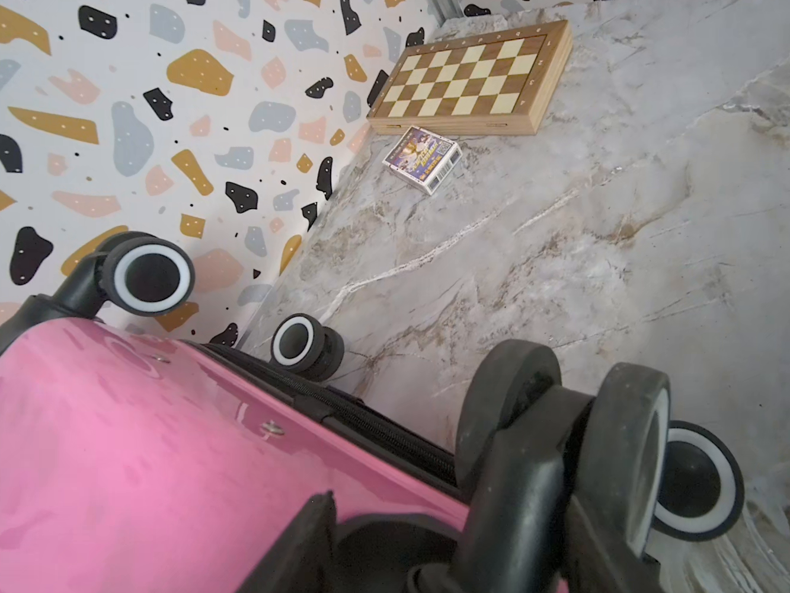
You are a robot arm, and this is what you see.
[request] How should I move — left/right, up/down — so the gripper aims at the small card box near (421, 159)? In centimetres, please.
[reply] You'd go 3.3cm left and 0.0cm up.
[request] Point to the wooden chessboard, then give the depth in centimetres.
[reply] (473, 81), 45.5cm
